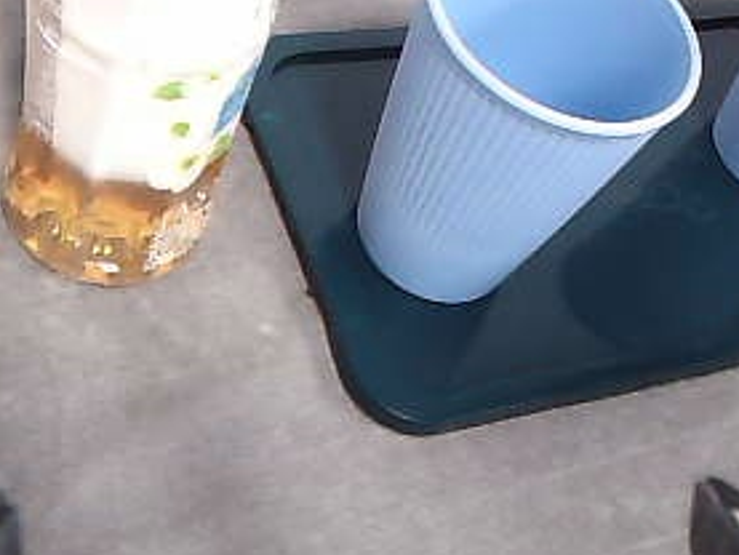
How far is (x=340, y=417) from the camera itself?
37.4 centimetres

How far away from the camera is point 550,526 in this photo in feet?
1.23

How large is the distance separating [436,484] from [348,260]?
7.9cm

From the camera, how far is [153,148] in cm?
31.8

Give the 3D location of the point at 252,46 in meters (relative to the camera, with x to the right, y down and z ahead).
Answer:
(-0.030, -0.058, 0.304)

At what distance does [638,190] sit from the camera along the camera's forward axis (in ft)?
1.50

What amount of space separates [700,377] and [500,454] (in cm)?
8.7

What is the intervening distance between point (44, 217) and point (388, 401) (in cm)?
11.7

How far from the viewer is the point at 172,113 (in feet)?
1.01

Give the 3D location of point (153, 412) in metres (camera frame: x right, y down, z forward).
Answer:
(-0.063, 0.039, 0.356)

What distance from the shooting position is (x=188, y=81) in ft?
0.97

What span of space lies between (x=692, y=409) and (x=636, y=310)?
0.126ft

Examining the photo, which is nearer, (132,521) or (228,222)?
(132,521)

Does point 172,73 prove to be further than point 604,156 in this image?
No

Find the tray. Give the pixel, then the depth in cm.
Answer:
(660, 313), 42.8 cm

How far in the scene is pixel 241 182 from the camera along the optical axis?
410 mm

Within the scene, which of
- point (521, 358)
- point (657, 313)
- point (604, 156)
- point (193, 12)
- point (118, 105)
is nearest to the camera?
point (193, 12)

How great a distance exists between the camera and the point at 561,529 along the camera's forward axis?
0.38 metres
